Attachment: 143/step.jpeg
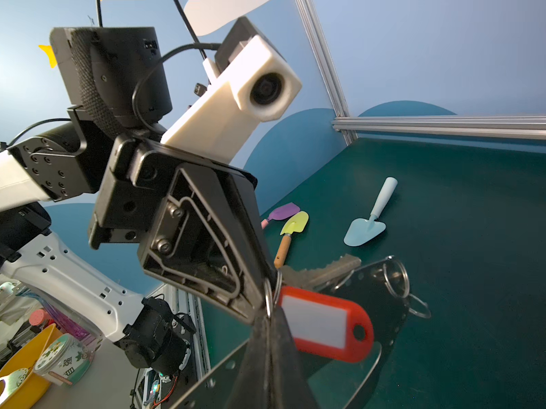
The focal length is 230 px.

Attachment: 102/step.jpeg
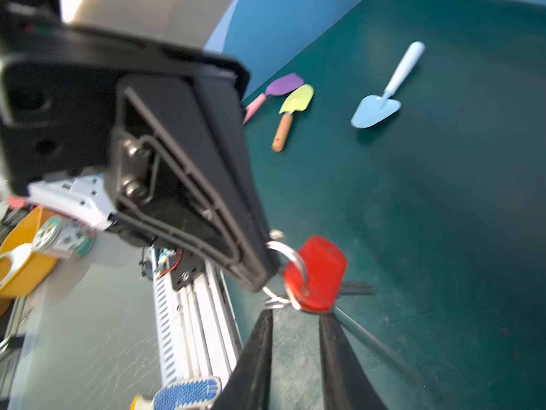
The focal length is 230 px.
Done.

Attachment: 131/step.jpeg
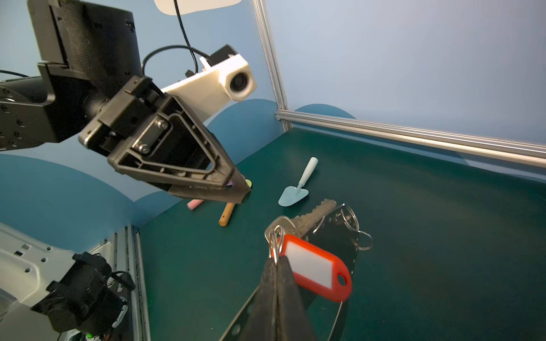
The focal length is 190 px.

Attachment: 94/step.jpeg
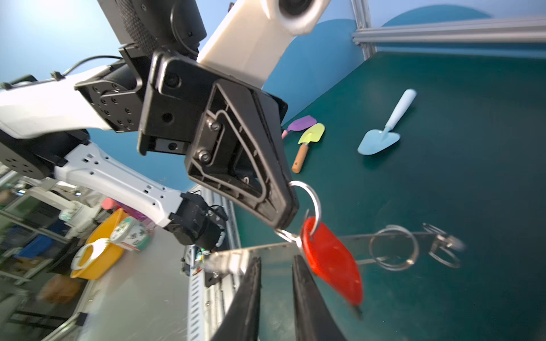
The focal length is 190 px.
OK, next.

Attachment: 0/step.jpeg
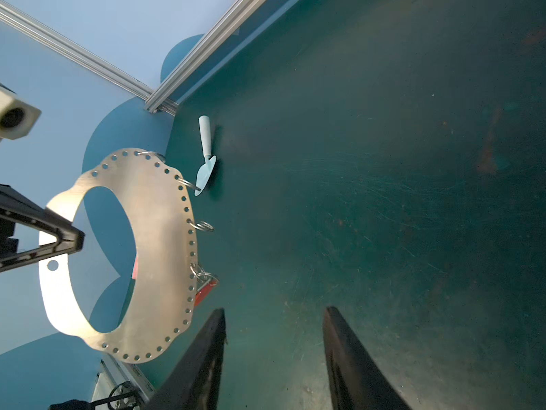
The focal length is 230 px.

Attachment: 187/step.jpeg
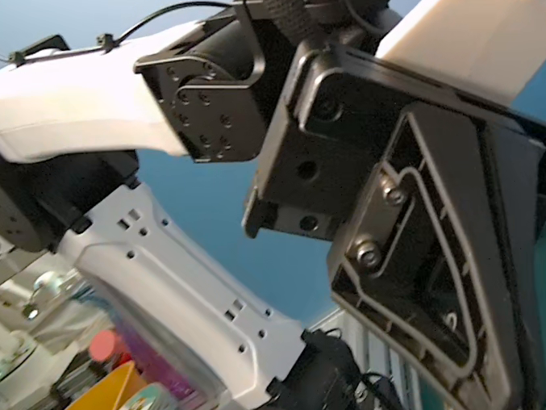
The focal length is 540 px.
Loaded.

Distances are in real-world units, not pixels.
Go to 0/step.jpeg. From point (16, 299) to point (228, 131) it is twenty-five inches.
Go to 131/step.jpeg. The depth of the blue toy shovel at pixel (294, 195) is twenty-one inches.
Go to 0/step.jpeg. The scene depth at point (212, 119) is twenty-three inches.
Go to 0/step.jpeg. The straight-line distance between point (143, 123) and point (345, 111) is twenty-nine inches.
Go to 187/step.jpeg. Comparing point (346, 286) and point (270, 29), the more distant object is point (270, 29).
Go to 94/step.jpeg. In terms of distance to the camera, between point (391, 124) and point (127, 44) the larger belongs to point (391, 124).
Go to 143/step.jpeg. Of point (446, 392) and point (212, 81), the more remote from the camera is point (446, 392).
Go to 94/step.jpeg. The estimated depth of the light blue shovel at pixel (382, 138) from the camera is seventeen inches.
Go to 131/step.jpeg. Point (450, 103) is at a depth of eighteen inches.
